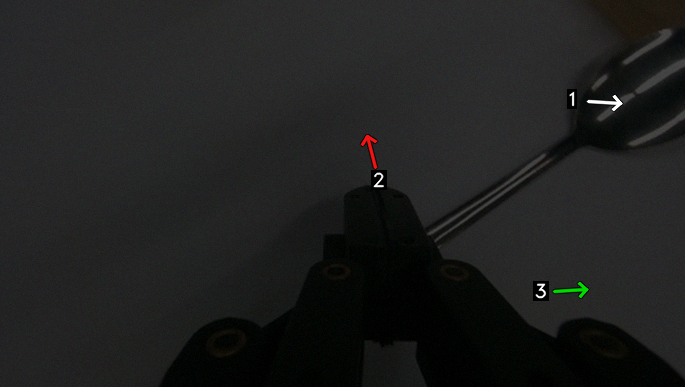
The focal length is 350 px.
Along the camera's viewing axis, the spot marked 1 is 128 millimetres out.
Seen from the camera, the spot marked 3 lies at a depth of 112 millimetres.
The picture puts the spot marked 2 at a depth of 125 millimetres.
